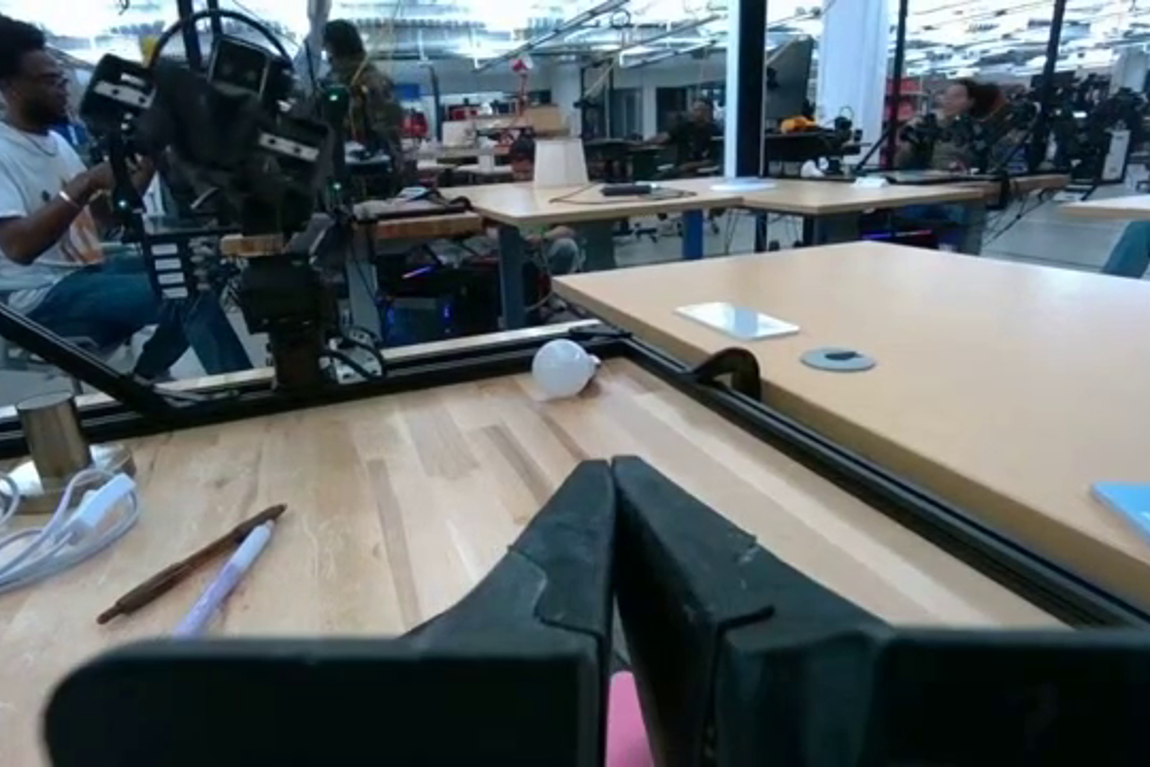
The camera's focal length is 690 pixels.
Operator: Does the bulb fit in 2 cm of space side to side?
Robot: No
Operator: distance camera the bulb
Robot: Roughly 69.5 cm
